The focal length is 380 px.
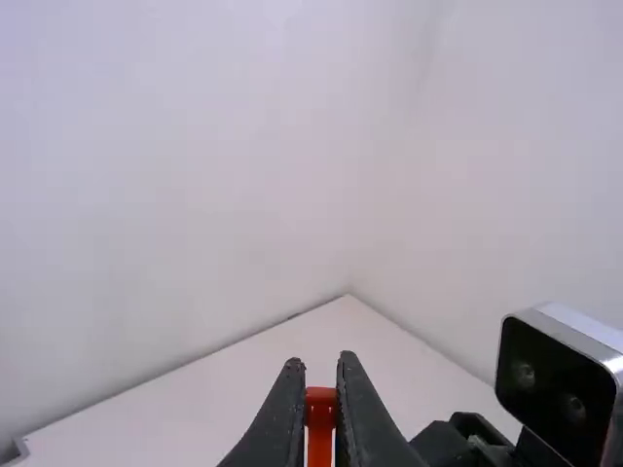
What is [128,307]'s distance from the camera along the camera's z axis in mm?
526

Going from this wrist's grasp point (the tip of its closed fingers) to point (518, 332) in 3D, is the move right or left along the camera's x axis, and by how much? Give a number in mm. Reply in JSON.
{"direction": "right", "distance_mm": 74}

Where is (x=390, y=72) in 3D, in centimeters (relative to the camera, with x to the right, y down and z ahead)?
(14.6, -33.9, 77.8)

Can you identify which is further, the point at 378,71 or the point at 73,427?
the point at 378,71

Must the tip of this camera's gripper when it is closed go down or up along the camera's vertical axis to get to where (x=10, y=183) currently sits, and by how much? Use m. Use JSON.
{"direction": "up", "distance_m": 0.086}

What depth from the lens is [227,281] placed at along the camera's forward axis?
0.665 meters

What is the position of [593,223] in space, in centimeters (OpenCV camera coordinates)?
(52.9, -2.7, 72.7)

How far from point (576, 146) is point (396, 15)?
1.404 ft

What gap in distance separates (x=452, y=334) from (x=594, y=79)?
1.986ft

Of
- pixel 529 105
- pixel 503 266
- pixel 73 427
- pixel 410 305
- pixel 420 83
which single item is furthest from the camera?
pixel 410 305

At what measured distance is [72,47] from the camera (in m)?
0.353

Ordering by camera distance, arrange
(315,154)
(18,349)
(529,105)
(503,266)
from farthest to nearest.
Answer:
(503,266) → (529,105) → (315,154) → (18,349)

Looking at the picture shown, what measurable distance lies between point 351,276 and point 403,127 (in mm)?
418

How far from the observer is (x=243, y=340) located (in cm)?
75.9

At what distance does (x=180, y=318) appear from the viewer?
0.613 m

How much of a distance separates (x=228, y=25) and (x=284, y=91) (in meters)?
0.138

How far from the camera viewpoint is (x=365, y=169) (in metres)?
0.873

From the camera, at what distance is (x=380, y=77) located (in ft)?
2.483

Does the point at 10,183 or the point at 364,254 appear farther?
the point at 364,254

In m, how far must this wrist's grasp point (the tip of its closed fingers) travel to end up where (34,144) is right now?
0.403

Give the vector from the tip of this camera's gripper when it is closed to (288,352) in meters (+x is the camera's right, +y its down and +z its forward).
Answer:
(-0.064, 0.199, 0.673)

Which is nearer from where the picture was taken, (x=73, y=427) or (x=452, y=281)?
(x=73, y=427)

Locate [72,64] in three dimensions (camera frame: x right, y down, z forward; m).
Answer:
(-0.236, -0.165, 0.359)

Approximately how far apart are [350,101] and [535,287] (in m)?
0.547

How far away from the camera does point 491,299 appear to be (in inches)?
33.79

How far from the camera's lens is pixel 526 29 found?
74.7cm

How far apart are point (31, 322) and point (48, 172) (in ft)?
0.587
